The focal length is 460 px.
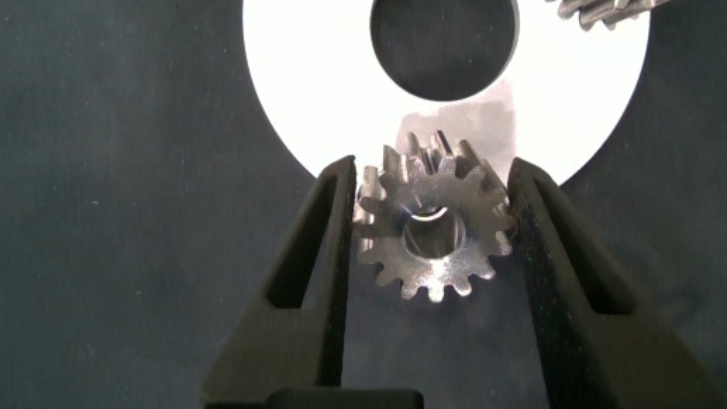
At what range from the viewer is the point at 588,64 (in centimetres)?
14.8

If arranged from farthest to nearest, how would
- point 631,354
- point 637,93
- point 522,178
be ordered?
point 637,93
point 522,178
point 631,354

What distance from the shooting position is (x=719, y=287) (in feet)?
0.553

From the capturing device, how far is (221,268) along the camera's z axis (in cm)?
18.2

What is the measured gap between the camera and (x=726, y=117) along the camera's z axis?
6.11 inches

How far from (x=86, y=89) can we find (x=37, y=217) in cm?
5.5

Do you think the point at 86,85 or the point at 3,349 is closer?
the point at 86,85

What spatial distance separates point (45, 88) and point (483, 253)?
167 millimetres

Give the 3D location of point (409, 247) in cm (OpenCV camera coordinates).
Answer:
(1.2, 1.1, 12.0)

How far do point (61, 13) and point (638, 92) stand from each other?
8.21 inches

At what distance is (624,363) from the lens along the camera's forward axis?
67 mm

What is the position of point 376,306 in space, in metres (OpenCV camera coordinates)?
(0.006, 0.040, 0.181)

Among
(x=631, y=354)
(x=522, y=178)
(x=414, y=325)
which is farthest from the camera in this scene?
(x=414, y=325)

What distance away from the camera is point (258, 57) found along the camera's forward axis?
0.158 metres

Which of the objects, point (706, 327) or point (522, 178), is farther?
point (706, 327)

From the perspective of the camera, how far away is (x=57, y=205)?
18.2 centimetres

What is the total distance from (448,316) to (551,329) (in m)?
0.094

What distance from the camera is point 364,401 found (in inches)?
2.44

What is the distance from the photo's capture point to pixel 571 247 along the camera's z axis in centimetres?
9.4

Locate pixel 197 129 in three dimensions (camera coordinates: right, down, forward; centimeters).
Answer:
(-6.1, -2.8, 17.1)

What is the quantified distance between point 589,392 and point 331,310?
4.3 cm

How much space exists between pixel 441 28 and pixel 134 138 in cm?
11.9

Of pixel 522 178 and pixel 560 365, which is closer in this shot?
pixel 560 365
